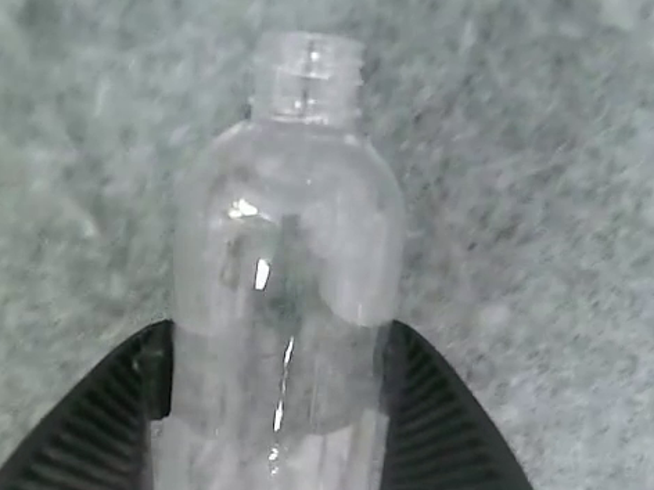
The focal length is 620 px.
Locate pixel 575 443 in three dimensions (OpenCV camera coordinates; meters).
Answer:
(0.063, 0.050, 0.162)

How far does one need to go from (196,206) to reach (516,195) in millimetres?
71

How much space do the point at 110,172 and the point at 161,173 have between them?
0.033ft

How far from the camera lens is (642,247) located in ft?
0.497

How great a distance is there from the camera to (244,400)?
0.128 meters

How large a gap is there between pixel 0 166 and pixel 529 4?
111mm

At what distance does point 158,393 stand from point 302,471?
0.127 feet

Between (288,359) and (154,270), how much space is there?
34 millimetres

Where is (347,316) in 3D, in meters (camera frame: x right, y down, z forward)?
(0.004, 0.015, 0.128)

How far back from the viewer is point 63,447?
9.3cm

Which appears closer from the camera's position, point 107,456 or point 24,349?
point 107,456

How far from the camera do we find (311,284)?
0.408 ft

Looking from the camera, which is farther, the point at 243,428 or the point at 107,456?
the point at 243,428

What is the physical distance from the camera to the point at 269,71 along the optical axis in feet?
0.403

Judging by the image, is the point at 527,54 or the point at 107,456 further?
the point at 527,54

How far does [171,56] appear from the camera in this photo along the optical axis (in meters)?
0.121

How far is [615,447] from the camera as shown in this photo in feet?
0.540

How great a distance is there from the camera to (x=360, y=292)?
12.8 centimetres

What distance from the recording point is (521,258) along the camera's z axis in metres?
0.146

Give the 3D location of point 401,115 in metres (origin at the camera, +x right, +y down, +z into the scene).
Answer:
(0.016, -0.027, 0.132)
